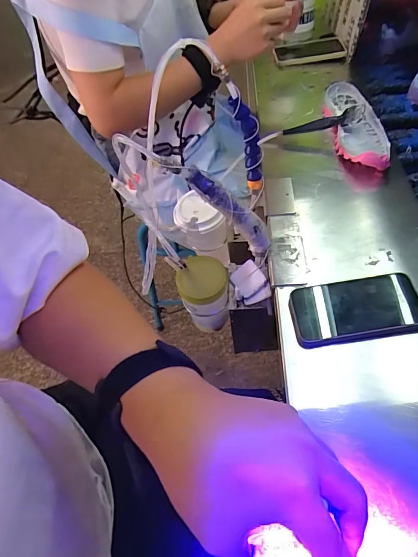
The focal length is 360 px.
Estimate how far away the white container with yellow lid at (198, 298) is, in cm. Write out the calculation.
Endpoints: (202, 255), (202, 331)
Actual size ≈ 12.3 cm
Apparent size = 331 - 255 = 76 px
Depth = focal length * actual size / apparent size = 360 * 12.3 / 76 = 58.3 cm
